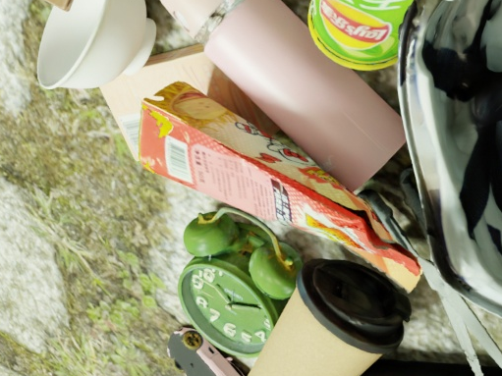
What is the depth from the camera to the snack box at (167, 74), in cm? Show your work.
Opposite edges: (130, 153), (276, 125)
Physical size parallel to the image plane ≈ 12.2 cm
Apparent size = √((276 − 130)² + (153 − 125)²) = 149 px
Focal length ≈ 900 px
Depth = focal length × physical size ÷ apparent size = 900 × 12.2 ÷ 149 = 73.7 cm
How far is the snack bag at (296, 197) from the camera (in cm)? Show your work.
Opposite edges: (141, 124), (418, 264)
Physical size parallel to the image plane ≈ 21.6 cm
Apparent size = √((418 − 141)² + (264 − 124)²) = 310 px
Depth = focal length × physical size ÷ apparent size = 900 × 21.6 ÷ 310 = 62.7 cm
